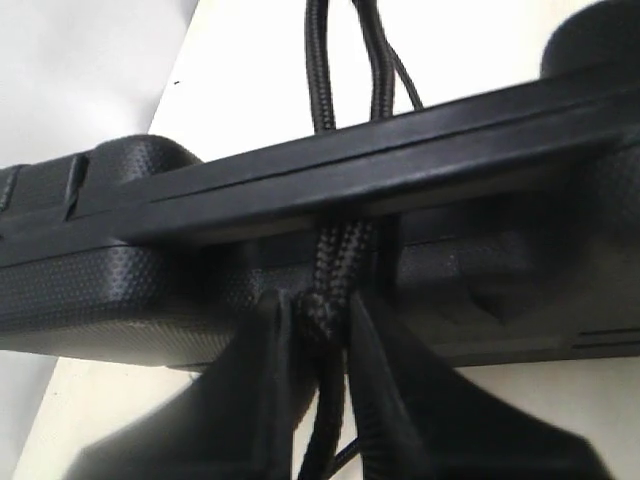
Input: How much distance separates the camera from point (418, 178) (mm)?
Output: 101 mm
Input: How much distance separates the camera from point (548, 105) (mm)?
Output: 96 mm
Input: closer to camera: point (472, 161) or point (61, 460)?
Output: point (472, 161)
Input: What's the depth to point (176, 404) (mm)?
Output: 69 mm
Input: which is deeper point (520, 103) or point (160, 189)
Output: point (160, 189)
Input: I need the actual distance from point (176, 404) to point (472, 161), not the on-screen one. Give it in mm.
Output: 68 mm
